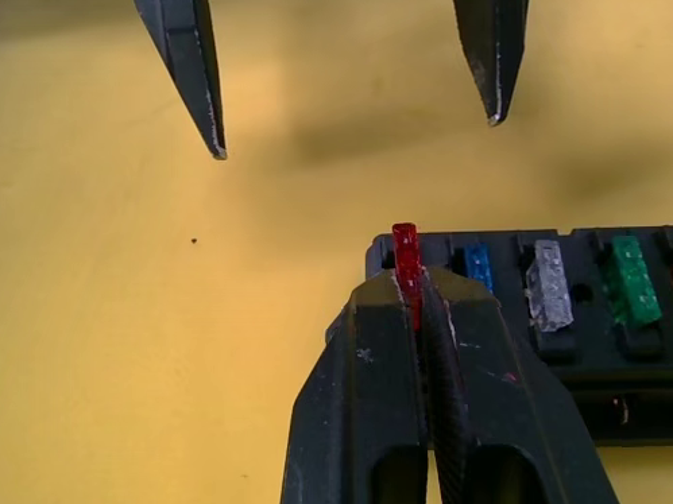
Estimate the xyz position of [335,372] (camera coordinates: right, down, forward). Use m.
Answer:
(0.000, 0.016, 0.069)

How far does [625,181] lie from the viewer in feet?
0.544

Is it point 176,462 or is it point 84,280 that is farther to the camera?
point 84,280

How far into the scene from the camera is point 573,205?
0.162 meters

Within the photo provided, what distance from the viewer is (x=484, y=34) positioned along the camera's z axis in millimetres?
141

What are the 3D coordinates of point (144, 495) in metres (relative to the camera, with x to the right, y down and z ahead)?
(-0.046, 0.059, 0.130)

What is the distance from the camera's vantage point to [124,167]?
0.185 m

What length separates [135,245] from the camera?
16.8 cm

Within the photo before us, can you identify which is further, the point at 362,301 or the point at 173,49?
the point at 173,49

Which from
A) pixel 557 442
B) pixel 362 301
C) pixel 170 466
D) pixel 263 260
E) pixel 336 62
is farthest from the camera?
pixel 336 62

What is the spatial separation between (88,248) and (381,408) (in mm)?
137

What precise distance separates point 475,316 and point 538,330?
4.8 cm

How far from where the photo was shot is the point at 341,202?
16.9cm

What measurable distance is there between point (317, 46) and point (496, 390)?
0.583 ft

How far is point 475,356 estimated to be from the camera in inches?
2.68

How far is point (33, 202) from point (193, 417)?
98 mm

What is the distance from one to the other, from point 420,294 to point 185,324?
0.274 ft

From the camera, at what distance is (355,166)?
17.6cm

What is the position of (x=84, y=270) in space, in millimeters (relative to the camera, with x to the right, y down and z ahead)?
(-77, 5, 165)

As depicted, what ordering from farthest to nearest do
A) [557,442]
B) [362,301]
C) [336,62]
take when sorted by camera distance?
1. [336,62]
2. [362,301]
3. [557,442]

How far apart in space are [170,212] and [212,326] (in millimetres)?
45

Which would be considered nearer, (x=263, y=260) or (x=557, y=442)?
(x=557, y=442)

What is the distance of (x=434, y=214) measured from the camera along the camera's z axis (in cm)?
16.4
